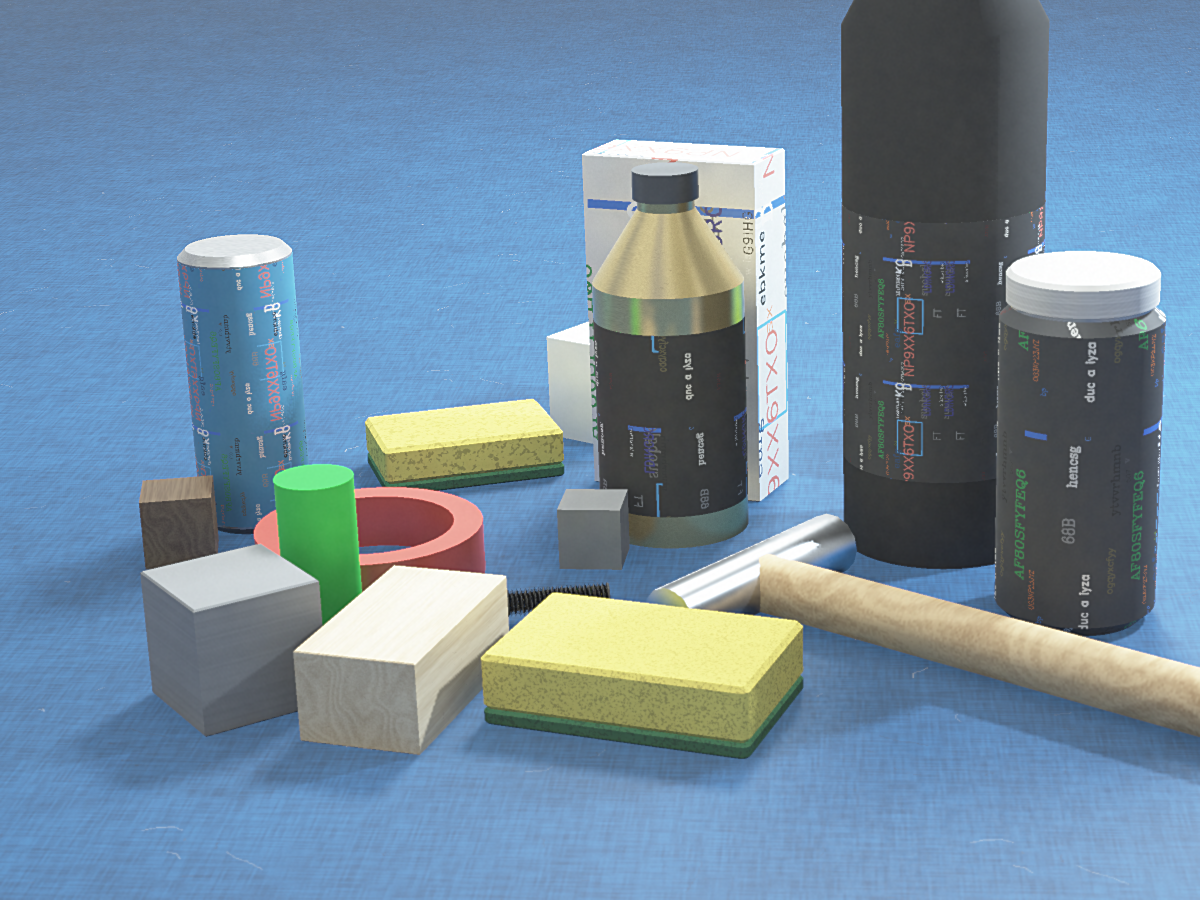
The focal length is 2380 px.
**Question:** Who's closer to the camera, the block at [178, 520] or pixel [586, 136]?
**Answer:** The block at [178, 520].

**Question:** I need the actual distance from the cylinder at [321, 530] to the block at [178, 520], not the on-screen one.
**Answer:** Approx. 14.2 centimeters.

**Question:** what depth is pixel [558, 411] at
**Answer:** Approx. 124.3 centimeters.

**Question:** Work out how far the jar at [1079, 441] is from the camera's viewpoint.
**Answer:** Approx. 93.6 centimeters.

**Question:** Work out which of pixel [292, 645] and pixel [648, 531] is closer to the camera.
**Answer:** Pixel [292, 645].

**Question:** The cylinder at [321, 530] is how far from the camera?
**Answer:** Approx. 95.8 centimeters.

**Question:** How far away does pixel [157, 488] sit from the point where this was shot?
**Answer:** Approx. 108.9 centimeters.

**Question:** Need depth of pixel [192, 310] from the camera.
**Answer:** Approx. 109.1 centimeters.

